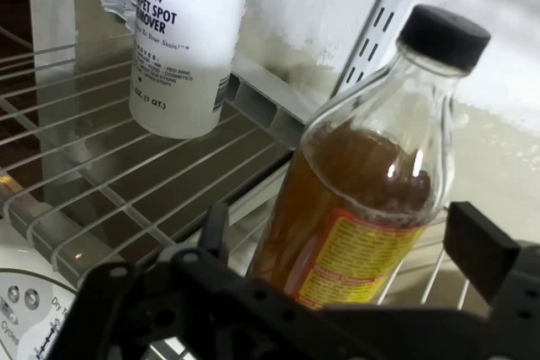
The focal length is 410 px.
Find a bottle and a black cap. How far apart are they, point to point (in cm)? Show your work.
Bottle: pixel (370, 171), depth ≈ 16.4 cm
Black cap: pixel (444, 37), depth ≈ 14.5 cm
Offset in the image plane ≈ 5.3 cm
Depth offset = 16.4 - 14.5 = 1.9 cm
Straight-line distance = sqrt(offset in the image plane^2 + depth offset^2) = sqrt(5.3^2 + 1.9^2) = 5.6 cm
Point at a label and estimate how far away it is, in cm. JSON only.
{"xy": [358, 254], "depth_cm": 17.4}
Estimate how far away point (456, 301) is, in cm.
46.8
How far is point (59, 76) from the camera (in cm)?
76.7
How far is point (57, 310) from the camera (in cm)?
39.8
